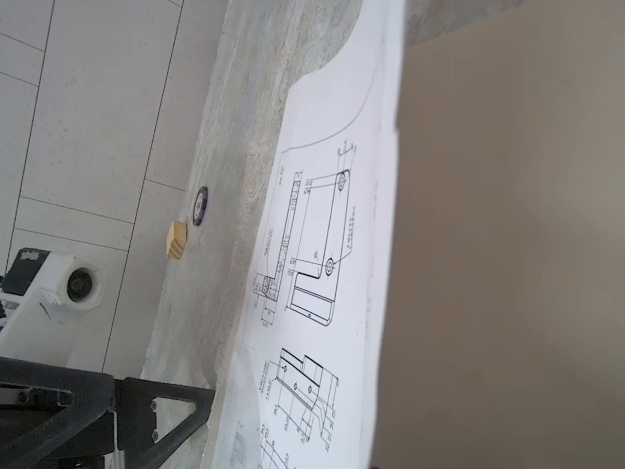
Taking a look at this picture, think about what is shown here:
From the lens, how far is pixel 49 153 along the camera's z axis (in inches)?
21.04

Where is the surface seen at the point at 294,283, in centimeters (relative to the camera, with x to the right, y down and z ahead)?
(-0.8, 2.4, 18.6)

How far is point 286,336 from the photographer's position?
7.18 inches

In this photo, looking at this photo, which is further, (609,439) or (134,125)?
(134,125)

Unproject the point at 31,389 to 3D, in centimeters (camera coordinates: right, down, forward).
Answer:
(-13.7, 7.2, 20.0)

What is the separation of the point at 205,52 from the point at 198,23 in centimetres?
3.4

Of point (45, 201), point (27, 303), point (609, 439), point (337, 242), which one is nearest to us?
point (609, 439)

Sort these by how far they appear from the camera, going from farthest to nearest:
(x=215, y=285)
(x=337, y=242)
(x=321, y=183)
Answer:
1. (x=215, y=285)
2. (x=321, y=183)
3. (x=337, y=242)

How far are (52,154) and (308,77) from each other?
1.424 feet

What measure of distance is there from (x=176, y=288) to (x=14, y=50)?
0.32 m

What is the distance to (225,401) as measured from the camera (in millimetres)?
247

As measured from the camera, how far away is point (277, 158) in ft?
0.85

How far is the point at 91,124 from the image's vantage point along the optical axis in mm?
547

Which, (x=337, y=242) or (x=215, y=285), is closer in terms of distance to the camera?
(x=337, y=242)

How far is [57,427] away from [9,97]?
1.551ft

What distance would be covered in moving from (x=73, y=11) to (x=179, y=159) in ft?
0.62

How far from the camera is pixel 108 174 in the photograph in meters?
0.56

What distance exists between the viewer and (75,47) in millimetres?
531

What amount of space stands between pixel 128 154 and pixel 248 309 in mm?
412

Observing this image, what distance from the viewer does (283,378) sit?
177 millimetres

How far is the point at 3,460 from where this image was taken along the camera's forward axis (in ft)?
0.56

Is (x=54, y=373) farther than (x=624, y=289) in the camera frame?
Yes

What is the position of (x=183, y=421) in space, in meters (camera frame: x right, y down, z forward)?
(-0.091, 0.128, 0.277)
